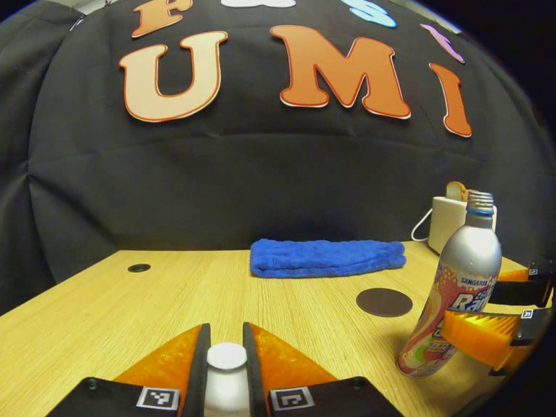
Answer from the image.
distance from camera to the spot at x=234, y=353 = 0.10 metres
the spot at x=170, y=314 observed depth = 0.28 metres
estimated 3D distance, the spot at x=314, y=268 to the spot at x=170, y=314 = 0.29 metres
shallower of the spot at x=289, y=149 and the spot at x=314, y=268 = The spot at x=314, y=268
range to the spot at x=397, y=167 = 0.57 metres
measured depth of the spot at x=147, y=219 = 0.56 metres
